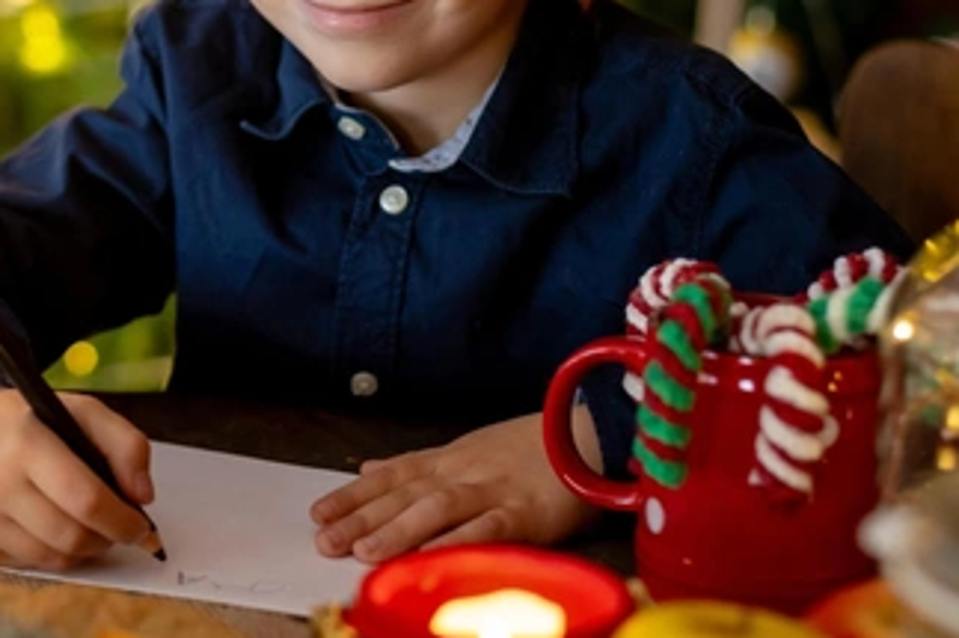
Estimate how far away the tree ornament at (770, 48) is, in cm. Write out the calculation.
Opposite edges: (739, 26), (803, 81)
True span ~ 8.2 cm
Span in pixels = sqrt((803 - 739)**2 + (81 - 26)**2) = 84 px
Focal length ~ 2350 px
Depth = focal length * true span / span in pixels = 2350 * 8.2 / 84 = 229.4 cm
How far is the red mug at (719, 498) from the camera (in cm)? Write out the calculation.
Opposite edges: (545, 454), (877, 454)
True span ~ 12.1 cm
Span in pixels = 877 - 545 = 332 px
Depth = focal length * true span / span in pixels = 2350 * 12.1 / 332 = 85.6 cm
